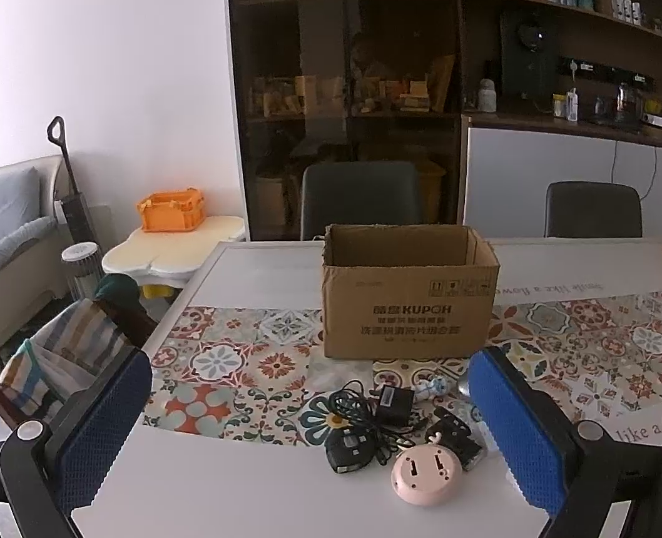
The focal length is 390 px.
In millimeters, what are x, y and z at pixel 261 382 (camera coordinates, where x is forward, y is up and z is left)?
(514, -159, 95)

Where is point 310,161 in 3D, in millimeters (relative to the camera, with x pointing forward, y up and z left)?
(1489, 429, 79)

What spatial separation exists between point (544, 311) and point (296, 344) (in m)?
0.440

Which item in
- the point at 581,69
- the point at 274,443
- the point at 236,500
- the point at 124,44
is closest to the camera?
the point at 236,500

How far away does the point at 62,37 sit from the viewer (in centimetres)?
145.4

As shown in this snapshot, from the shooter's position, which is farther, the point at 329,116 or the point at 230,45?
the point at 329,116

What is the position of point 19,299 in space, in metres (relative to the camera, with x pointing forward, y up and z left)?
(1.492, -0.192, 1.584)

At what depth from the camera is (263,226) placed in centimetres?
160.7

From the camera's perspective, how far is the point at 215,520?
32.1 cm

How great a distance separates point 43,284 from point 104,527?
1933 millimetres

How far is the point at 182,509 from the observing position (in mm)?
328

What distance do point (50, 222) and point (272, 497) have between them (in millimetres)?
2024

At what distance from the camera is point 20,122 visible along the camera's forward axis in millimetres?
1672

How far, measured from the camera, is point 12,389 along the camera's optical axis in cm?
38.2

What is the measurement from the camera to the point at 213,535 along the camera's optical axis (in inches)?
11.98

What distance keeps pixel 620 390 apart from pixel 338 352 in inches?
17.08

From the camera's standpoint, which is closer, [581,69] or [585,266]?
[585,266]

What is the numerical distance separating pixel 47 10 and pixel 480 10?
2.325 m

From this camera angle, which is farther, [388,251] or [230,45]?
[230,45]

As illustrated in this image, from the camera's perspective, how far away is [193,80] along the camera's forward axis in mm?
1588

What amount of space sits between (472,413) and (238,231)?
1410mm

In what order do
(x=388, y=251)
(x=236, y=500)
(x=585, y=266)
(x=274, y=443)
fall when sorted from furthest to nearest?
(x=585, y=266) > (x=388, y=251) > (x=274, y=443) > (x=236, y=500)

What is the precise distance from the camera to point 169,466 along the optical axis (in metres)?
0.377
